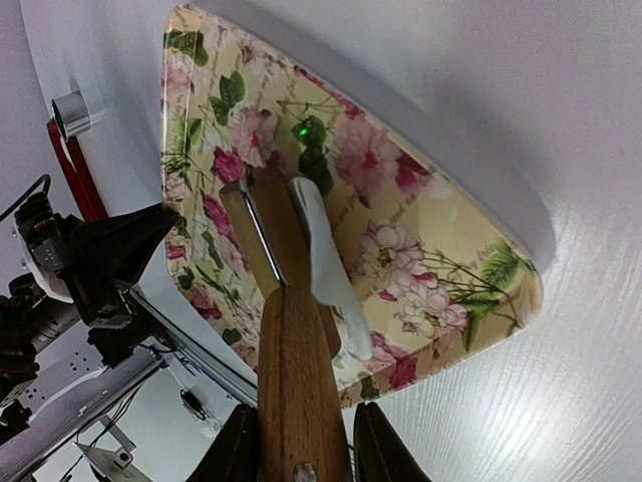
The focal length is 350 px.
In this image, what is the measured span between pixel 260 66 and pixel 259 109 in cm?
2.2

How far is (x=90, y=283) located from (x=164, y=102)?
0.472ft

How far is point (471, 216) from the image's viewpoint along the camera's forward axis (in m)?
0.114

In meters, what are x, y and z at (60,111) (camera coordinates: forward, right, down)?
(0.318, -0.303, -0.155)

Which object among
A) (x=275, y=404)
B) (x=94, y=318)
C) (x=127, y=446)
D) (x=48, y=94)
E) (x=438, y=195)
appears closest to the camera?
(x=275, y=404)

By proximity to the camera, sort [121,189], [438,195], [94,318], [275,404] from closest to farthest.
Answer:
1. [275,404]
2. [438,195]
3. [94,318]
4. [121,189]

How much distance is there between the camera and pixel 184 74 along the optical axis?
0.580 ft

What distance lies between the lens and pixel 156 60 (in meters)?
0.194

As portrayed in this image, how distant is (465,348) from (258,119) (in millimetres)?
142

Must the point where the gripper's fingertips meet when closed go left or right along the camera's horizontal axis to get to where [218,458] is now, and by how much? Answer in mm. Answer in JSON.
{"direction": "left", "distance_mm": 23}

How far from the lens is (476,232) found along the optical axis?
0.116 metres

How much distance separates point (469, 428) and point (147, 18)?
0.335 m

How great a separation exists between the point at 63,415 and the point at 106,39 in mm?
942

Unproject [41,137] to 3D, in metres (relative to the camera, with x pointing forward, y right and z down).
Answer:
(0.554, -0.578, -0.222)

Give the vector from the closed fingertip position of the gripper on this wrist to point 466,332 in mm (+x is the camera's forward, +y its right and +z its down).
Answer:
(42, 64, -12)

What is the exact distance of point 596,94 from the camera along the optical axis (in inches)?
2.68

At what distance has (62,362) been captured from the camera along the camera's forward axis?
477mm

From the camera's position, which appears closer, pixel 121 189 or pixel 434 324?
pixel 434 324

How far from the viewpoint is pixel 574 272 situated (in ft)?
0.323

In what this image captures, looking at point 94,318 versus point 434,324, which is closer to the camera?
point 434,324

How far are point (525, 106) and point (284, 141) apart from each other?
0.105 meters

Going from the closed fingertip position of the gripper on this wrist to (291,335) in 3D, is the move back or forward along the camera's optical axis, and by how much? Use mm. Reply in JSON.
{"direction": "forward", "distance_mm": 20}

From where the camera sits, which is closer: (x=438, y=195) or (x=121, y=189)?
(x=438, y=195)

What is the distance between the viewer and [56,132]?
0.496 m

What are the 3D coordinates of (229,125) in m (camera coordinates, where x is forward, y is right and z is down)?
(0.176, -0.046, -0.063)

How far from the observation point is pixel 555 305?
0.358 feet

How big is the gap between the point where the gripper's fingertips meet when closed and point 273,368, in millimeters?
21
